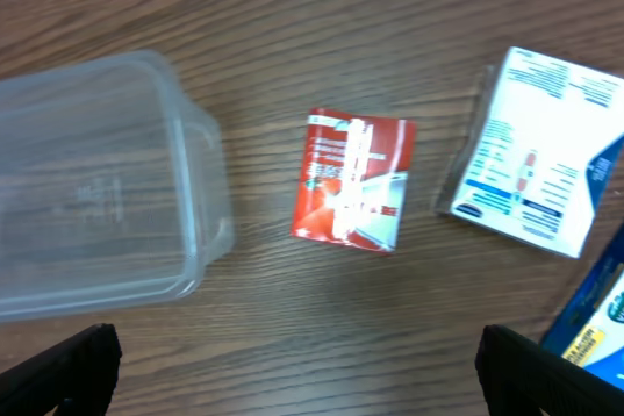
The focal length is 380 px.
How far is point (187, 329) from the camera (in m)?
0.30
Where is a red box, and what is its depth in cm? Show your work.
Location: (359, 145)
Edges: (343, 244), (363, 116)
Size in pixels = sqrt((363 - 343)^2 + (244 - 116)^2) = 130 px
Real size ≈ 8.5 cm
Depth = focal length * real size / size in pixels = 380 * 8.5 / 130 = 24.8 cm
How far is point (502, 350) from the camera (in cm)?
8.4
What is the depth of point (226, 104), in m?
0.29
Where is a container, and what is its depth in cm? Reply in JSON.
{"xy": [78, 209], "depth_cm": 31.4}
